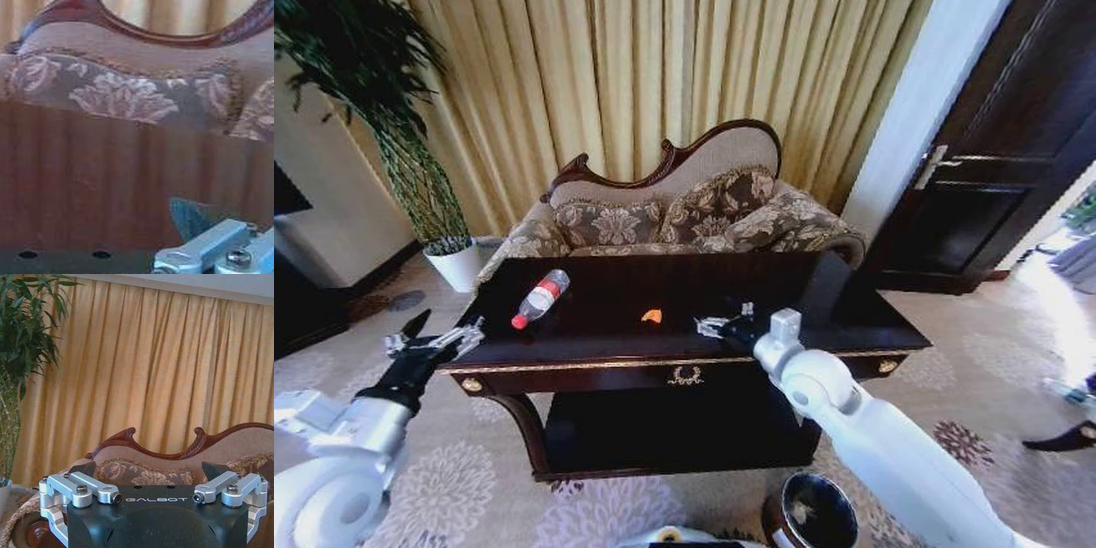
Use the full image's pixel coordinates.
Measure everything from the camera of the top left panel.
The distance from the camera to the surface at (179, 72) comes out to 1.58 m.
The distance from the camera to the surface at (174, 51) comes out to 1.67 m.
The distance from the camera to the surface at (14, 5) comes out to 2.40 m.
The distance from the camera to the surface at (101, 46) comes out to 1.69 m.
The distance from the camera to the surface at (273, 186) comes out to 0.43 m.
